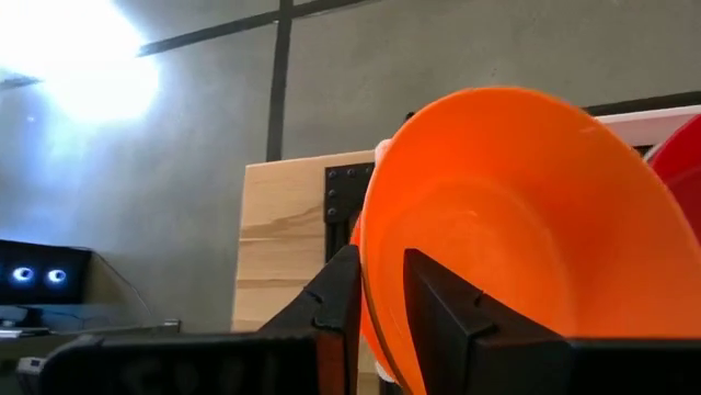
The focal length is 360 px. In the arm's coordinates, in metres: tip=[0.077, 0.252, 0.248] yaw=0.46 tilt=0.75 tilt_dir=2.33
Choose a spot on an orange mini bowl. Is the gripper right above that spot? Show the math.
Orange mini bowl: pixel (515, 219)
Spot straight below the gripper: (399, 275)
Offset right in the picture ≈ 0.049 m
Offset up in the picture ≈ 0.026 m
Picture right, in the arm's axes = (cos(yaw), sin(yaw)) = (cos(0.46), sin(0.46)) = (0.896, 0.444)
Picture up, in the arm's axes = (-sin(yaw), cos(yaw)) = (-0.444, 0.896)
Move = offset right · picture right + offset up · picture up = 0.049 · (0.896, 0.444) + 0.026 · (-0.444, 0.896) = (0.032, 0.045) m
Target = tip + move = (0.077, 0.252) + (0.032, 0.045) = (0.109, 0.297) m
Length of the move = √(0.032² + 0.045²) = 0.055 m
Lined up (within 0.02 m)? 0.055 ≥ 0.02, so no
